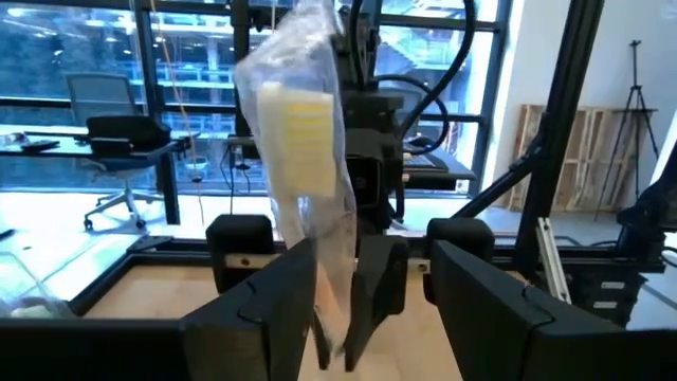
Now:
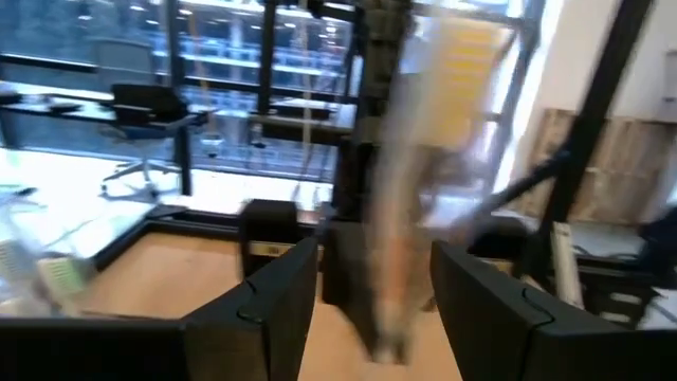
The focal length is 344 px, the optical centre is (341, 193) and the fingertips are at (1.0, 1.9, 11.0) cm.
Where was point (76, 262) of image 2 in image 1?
[55, 307]
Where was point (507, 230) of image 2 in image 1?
[483, 231]
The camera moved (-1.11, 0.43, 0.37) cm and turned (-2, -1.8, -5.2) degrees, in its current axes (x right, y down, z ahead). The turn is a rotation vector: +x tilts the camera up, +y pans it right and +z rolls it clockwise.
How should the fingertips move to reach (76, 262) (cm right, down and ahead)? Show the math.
Match in image 1: (55, 307)
Lens distortion: small
With the camera's turn undone = (55, 307) rotated by (2, 1.8, 5.2) degrees = (67, 266)
Parallax in x = 67 − 76 = -9 px, too small to triangulate
Depth by eye ≈ 23.9 cm
Right of the camera ≈ -18.7 cm
Down from the camera ≈ 4.9 cm
Offset = (right, down, depth) − fingertips = (-18.7, 4.9, 23.9) − (1.0, 1.9, 11.0) = (-19.7, 3.0, 12.9) cm
Between the fingers? no
